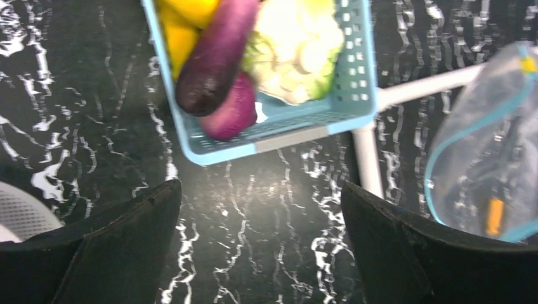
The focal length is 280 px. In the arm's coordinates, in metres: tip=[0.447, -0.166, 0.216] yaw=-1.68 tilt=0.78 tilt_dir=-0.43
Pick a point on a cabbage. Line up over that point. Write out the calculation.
Cabbage: at (295, 41)
Going straight down, the gripper lands at: (224, 157)
Gap right in the picture ≈ 0.070 m
Gap up in the picture ≈ 0.108 m
Picture right, in the arm's axes = (cos(yaw), sin(yaw)) = (cos(-1.68), sin(-1.68)) = (-0.109, -0.994)
Picture up, in the arm's axes = (-sin(yaw), cos(yaw)) = (0.994, -0.109)
Move = gap right · picture right + gap up · picture up = 0.070 · (-0.109, -0.994) + 0.108 · (0.994, -0.109) = (0.100, -0.081) m
New position = tip + move = (0.447, -0.166) + (0.100, -0.081) = (0.547, -0.247) m
Length of the move = √(0.100² + (-0.081)²) = 0.129 m
Lined up to begin with (within 0.02 m)? 0.129 ≥ 0.02, so no
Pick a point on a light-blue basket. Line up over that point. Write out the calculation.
Light-blue basket: at (313, 125)
Going straight down, the gripper lands at: (224, 157)
Gap right in the picture ≈ 0.099 m
Gap up in the picture ≈ 0.028 m
Picture right, in the arm's axes = (cos(yaw), sin(yaw)) = (cos(-1.68), sin(-1.68)) = (-0.109, -0.994)
Picture up, in the arm's axes = (-sin(yaw), cos(yaw)) = (0.994, -0.109)
Move = gap right · picture right + gap up · picture up = 0.099 · (-0.109, -0.994) + 0.028 · (0.994, -0.109) = (0.017, -0.101) m
New position = tip + move = (0.447, -0.166) + (0.017, -0.101) = (0.464, -0.267) m
Length of the move = √(0.017² + (-0.101)²) = 0.102 m
Lined up to begin with (within 0.02 m)? 0.102 ≥ 0.02, so no
